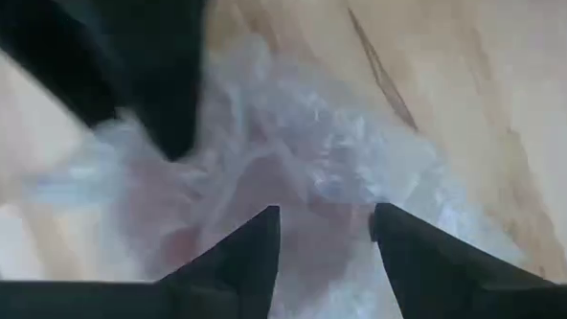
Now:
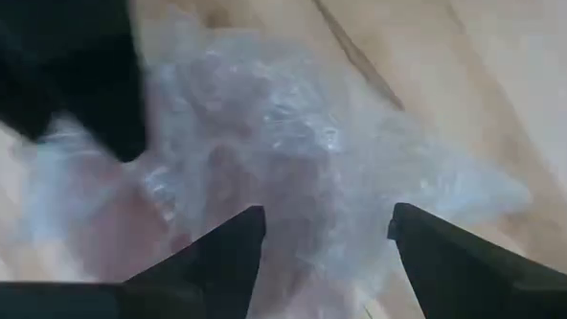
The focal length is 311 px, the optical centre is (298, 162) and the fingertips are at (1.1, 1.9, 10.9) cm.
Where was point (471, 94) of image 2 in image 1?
[485, 129]
